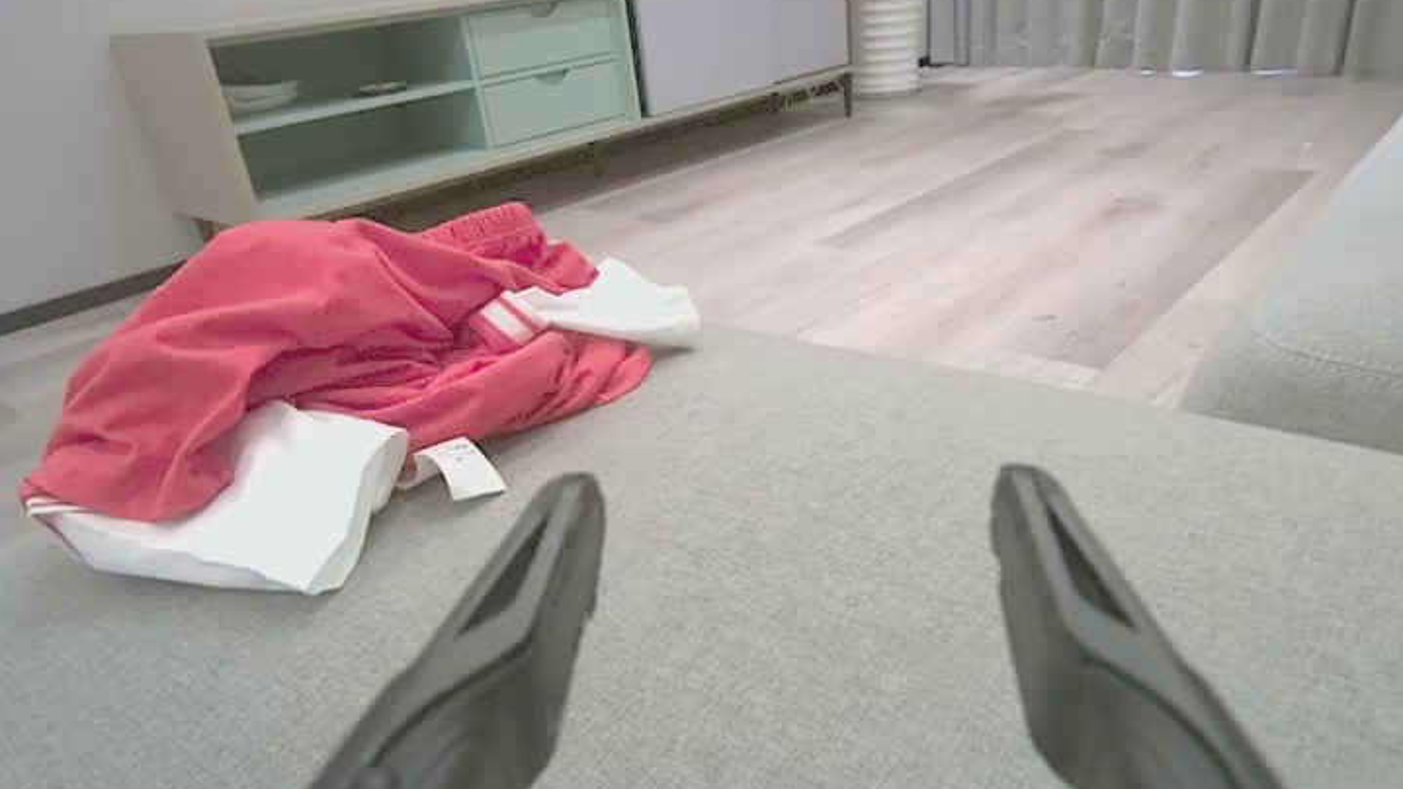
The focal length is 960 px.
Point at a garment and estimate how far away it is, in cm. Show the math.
Location: (311, 354)
Endpoints: (60, 410), (594, 274)
Size in pixels = √((594 - 60)² + (410 - 274)²) = 551 px
Real size ≈ 24.6 cm
Distance = focal length · real size / size in pixels = 960 · 24.6 / 551 = 42.9 cm
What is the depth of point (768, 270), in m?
1.853
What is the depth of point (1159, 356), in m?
1.352
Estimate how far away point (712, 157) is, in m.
2.853
